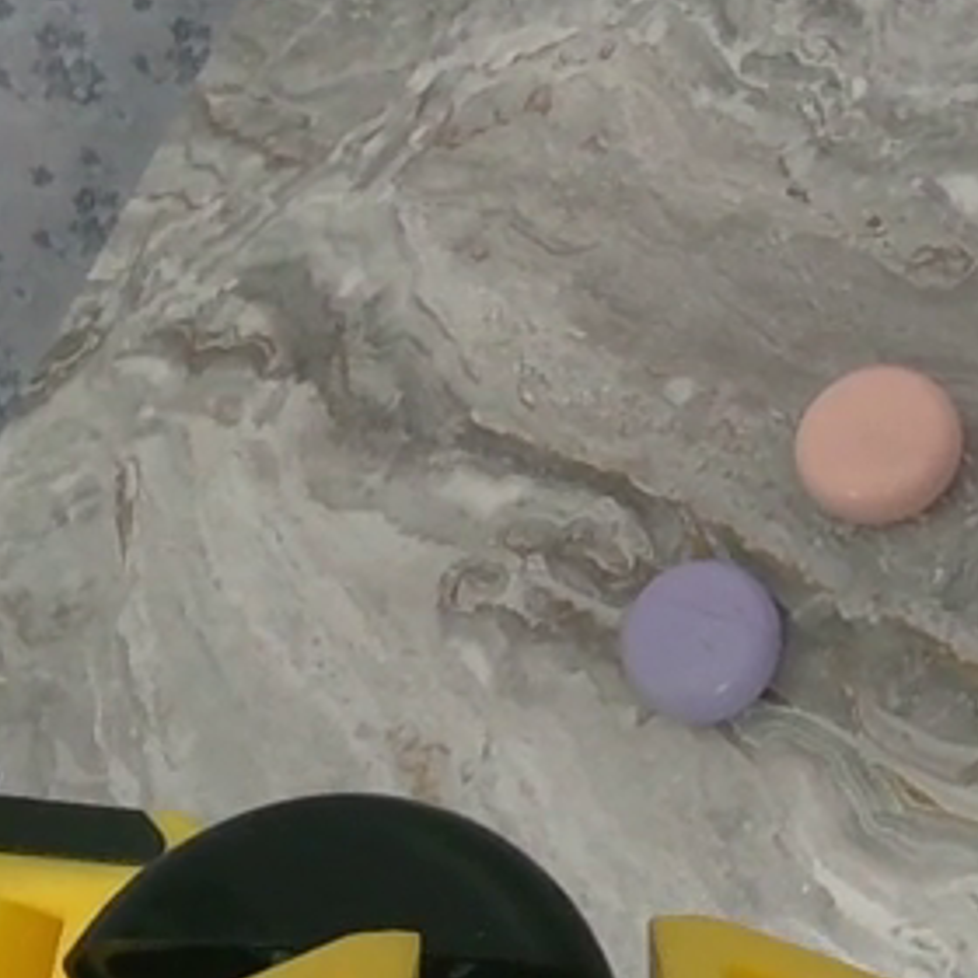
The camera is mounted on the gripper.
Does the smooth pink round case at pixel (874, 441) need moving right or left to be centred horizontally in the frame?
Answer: left
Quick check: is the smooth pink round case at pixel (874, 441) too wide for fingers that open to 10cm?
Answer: no
